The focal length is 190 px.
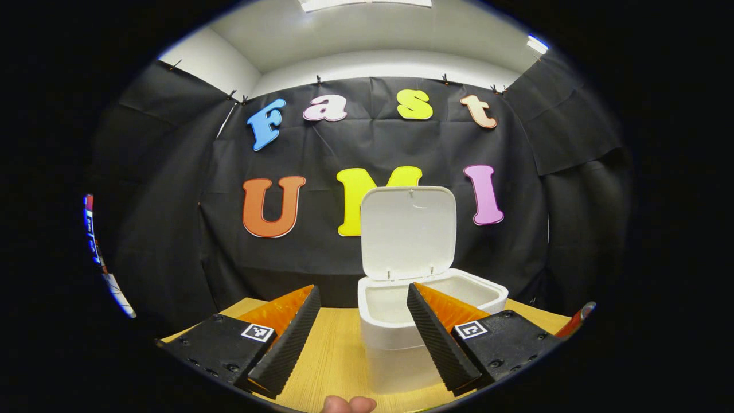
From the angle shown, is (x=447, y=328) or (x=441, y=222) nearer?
(x=447, y=328)

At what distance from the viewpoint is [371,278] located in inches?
11.91

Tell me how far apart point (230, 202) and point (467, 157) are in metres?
1.10

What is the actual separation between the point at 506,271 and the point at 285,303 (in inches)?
33.95

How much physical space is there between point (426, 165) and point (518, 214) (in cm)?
49.6

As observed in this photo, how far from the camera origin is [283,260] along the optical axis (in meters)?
0.65

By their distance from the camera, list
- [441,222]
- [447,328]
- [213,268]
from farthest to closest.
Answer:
1. [213,268]
2. [441,222]
3. [447,328]

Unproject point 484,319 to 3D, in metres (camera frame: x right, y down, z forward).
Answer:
(0.064, 0.066, 0.066)

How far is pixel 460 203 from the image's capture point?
69.2cm

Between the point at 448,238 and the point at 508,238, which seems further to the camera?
the point at 508,238

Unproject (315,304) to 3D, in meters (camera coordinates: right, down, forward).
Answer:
(-0.039, 0.084, 0.124)

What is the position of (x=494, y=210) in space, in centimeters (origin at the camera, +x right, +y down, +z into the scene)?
(55.9, -0.3, 65.1)

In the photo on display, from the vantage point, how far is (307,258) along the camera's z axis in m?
0.65

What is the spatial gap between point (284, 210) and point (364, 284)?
524mm

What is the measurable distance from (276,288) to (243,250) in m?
0.23

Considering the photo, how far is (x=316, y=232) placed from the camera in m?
0.67

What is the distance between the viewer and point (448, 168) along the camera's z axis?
0.72 m

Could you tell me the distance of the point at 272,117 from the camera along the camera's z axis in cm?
74.5

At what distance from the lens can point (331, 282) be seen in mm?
637

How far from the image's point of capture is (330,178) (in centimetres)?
70.3

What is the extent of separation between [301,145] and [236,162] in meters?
0.35

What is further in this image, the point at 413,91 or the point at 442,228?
the point at 413,91

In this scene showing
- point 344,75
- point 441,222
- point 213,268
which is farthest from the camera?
point 344,75
